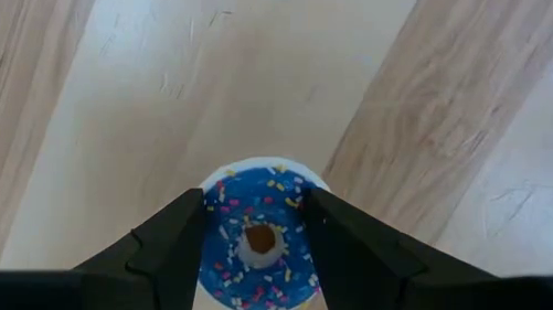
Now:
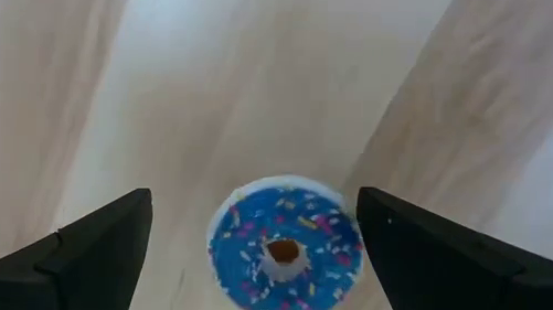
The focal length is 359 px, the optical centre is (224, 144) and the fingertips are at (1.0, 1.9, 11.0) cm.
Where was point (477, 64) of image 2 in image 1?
[424, 90]
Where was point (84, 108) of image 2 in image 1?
[40, 129]
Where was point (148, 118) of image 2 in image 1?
[110, 137]
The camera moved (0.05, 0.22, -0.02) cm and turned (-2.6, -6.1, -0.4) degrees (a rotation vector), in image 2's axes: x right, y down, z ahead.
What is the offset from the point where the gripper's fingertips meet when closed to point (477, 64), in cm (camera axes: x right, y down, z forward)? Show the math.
Match in image 1: (424, 90)
Lens distortion: small
Corrected for the turn = (424, 90) rotated by (2.6, 6.1, 0.4) degrees = (480, 70)
Parallax in y = 70 - 64 = 6 px, too small to triangulate
Depth ≈ 10.1 cm
Right of the camera = (x - centre x) · depth / focal length = (477 - 224) · 10.1 / 359 = 7.1 cm
Down from the camera = (y - centre y) · depth / focal length = (64 - 144) · 10.1 / 359 = -2.3 cm
From the fingertips = (right, down, depth) - fingertips = (7.1, -2.3, 10.1) - (1.0, 1.9, 11.0) = (6.1, -4.2, -0.9) cm
Would closing now pinch that exact spot? no
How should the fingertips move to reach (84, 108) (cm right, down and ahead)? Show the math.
Match in image 1: (40, 129)
Lens distortion: small
Corrected for the turn = (40, 129) rotated by (2.6, 6.1, 0.4) degrees = (86, 113)
Parallax in y = 113 - 108 = 5 px, too small to triangulate
Depth ≈ 12.0 cm
Right of the camera = (x - centre x) · depth / focal length = (84 - 224) · 12.0 / 359 = -4.7 cm
Down from the camera = (y - centre y) · depth / focal length = (108 - 144) · 12.0 / 359 = -1.2 cm
From the fingertips = (right, down, depth) - fingertips = (-4.7, -1.2, 12.0) - (1.0, 1.9, 11.0) = (-5.7, -3.1, 1.0) cm
Would closing now pinch that exact spot? no
